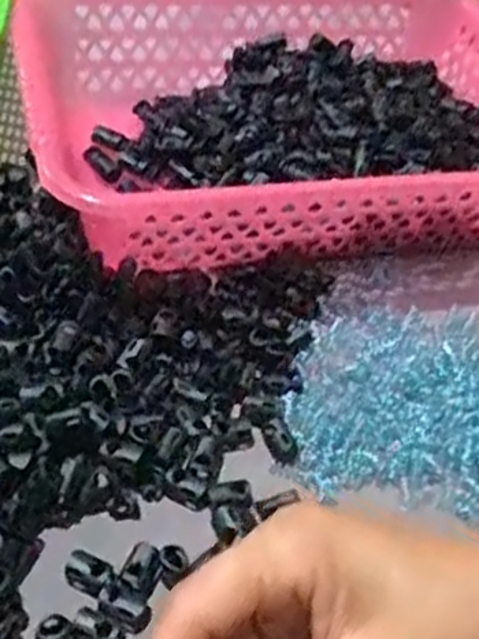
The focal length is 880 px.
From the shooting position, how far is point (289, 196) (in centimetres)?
44.6

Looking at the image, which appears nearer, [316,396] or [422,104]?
[316,396]

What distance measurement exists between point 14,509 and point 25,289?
125 mm

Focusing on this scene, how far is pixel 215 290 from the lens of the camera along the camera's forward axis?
48.2 cm

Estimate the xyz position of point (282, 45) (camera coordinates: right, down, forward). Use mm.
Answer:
(29, -183, 600)

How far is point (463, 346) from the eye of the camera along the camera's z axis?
1.563 ft

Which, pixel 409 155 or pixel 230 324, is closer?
pixel 230 324

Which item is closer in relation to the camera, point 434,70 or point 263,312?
point 263,312

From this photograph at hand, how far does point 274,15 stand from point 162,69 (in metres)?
0.08

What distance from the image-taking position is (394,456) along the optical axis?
425 mm

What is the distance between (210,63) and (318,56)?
74 mm

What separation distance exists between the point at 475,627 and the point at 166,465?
0.18m

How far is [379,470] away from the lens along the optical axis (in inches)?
16.61

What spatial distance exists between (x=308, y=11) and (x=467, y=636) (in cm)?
45.8

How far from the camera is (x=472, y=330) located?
1.601ft

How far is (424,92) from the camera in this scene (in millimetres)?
576

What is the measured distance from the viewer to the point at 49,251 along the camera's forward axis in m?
0.46

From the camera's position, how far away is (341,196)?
454 mm

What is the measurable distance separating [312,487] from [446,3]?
1.220 ft

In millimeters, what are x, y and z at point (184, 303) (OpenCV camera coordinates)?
(-30, -8, 467)

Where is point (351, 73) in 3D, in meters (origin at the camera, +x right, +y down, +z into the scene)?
(0.072, -0.160, 0.582)

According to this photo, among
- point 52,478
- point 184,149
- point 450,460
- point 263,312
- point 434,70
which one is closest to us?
point 52,478

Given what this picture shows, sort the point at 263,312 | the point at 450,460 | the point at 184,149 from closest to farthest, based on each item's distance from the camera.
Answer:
the point at 450,460
the point at 263,312
the point at 184,149
